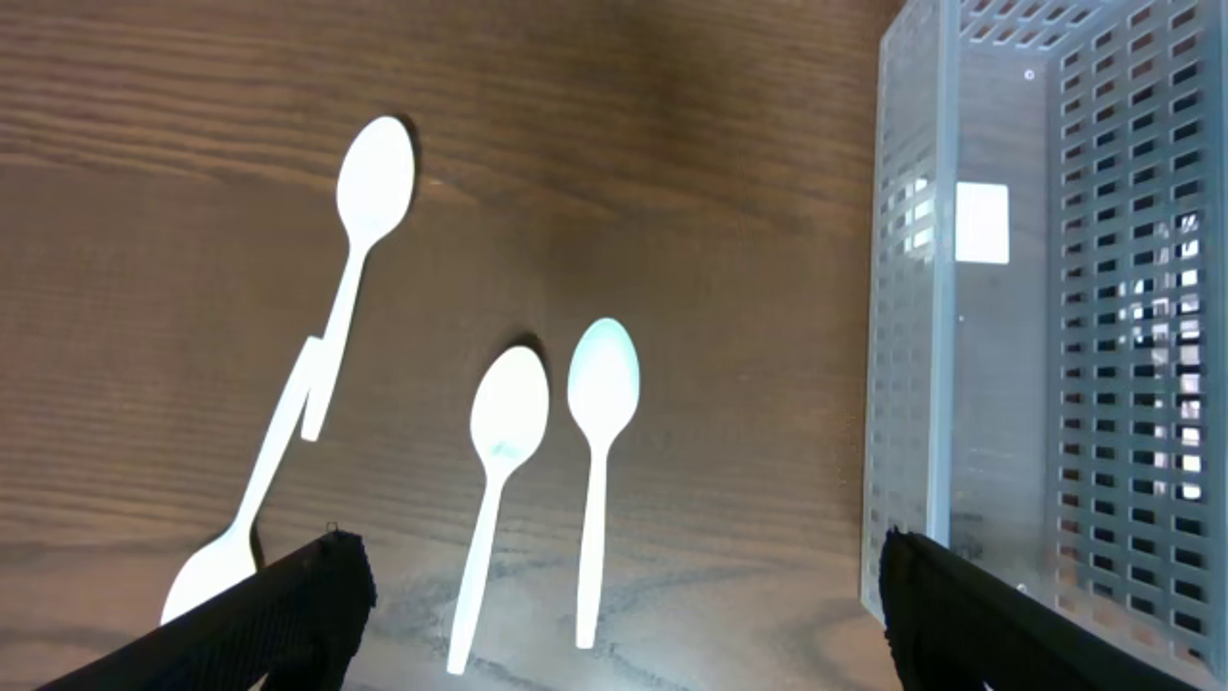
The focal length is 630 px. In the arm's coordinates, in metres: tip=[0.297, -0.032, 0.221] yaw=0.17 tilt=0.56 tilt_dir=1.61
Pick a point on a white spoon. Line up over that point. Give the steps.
White spoon: at (377, 166)
Going straight down, the gripper lands at: (577, 453)
Offset right in the picture ≈ -0.106 m
Offset up in the picture ≈ 0.146 m
Picture right, in the arm's axes = (cos(yaw), sin(yaw)) = (cos(0.17), sin(0.17)) = (0.986, 0.169)
Picture up, in the arm's axes = (-sin(yaw), cos(yaw)) = (-0.169, 0.986)
Move = offset right · picture right + offset up · picture up = -0.106 · (0.986, 0.169) + 0.146 · (-0.169, 0.986) = (-0.129, 0.126) m
Target = tip + move = (0.297, -0.032) + (-0.129, 0.126) = (0.168, 0.094) m
Distance to move = √((-0.129)² + 0.126²) = 0.180 m
Lined up to begin with (within 0.02 m)? 0.180 ≥ 0.02, so no
